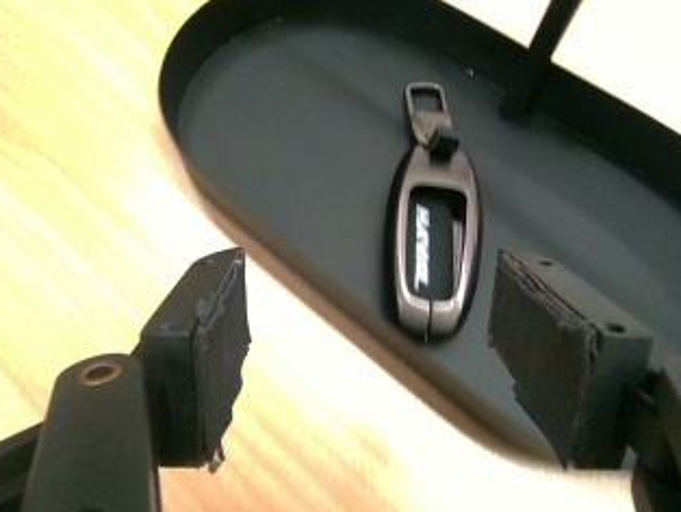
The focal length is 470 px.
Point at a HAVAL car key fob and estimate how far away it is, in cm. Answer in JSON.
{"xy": [432, 213], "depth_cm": 20.6}
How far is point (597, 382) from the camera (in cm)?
7.0
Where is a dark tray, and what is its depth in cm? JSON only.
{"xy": [289, 68], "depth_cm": 26.1}
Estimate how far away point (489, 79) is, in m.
0.254
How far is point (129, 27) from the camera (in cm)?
27.4
